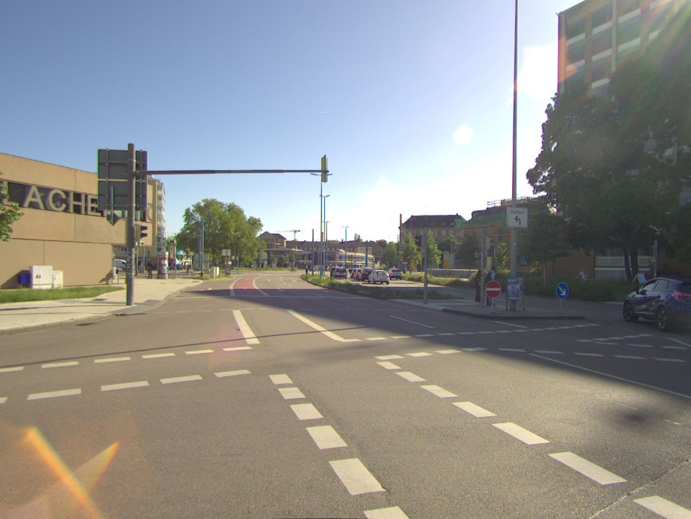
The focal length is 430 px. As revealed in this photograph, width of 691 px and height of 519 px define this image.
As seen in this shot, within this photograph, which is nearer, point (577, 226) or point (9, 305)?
point (9, 305)

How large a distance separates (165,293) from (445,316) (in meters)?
14.1

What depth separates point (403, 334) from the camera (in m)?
9.58

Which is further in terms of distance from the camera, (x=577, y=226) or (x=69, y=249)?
(x=577, y=226)

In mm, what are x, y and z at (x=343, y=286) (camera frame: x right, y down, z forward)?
(-156, 1862, 30861)

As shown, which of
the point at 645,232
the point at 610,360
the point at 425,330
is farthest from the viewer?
the point at 645,232

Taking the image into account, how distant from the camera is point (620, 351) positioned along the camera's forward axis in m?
8.50

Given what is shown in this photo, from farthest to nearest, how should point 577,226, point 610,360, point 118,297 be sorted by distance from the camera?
point 577,226 > point 118,297 > point 610,360

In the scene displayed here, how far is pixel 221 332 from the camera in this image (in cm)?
906

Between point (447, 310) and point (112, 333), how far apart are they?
11251 mm

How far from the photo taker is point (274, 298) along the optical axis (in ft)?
61.2

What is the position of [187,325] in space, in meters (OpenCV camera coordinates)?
(-3.89, 1.54, 10.23)

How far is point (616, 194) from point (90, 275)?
119 feet

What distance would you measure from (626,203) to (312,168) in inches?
894

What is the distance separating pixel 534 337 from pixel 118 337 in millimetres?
9073

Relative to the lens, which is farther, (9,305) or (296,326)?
(9,305)

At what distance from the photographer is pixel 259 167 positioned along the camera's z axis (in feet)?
59.4

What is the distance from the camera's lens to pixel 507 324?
12.3m

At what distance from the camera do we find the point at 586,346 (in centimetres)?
905

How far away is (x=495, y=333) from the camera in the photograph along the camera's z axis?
34.1 ft

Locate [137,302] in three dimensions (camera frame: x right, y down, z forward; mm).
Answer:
(-8248, 1649, 16416)

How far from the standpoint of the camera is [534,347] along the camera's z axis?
28.3 ft

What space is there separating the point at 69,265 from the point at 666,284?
31.0 m
